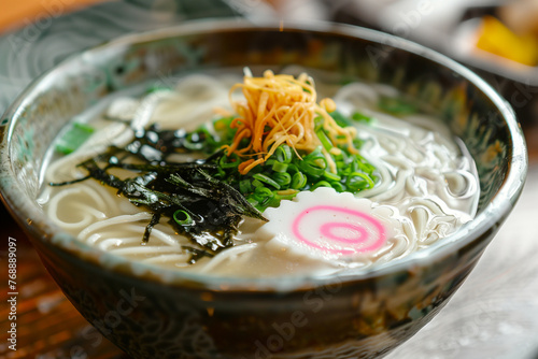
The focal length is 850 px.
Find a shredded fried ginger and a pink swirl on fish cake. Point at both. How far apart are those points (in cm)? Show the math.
Shredded fried ginger: pixel (282, 118), depth ≈ 28.2 cm
Pink swirl on fish cake: pixel (340, 230), depth ≈ 25.9 cm
Difference across the image ≈ 4.0 cm
Depth difference = 28.2 − 25.9 = 2.3 cm
Distance = √(difference across the image² + depth difference²) = √(4.0² + 2.3²) = 4.6 cm
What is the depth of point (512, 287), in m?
0.32
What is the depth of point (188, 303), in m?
0.21
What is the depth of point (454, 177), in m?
0.29
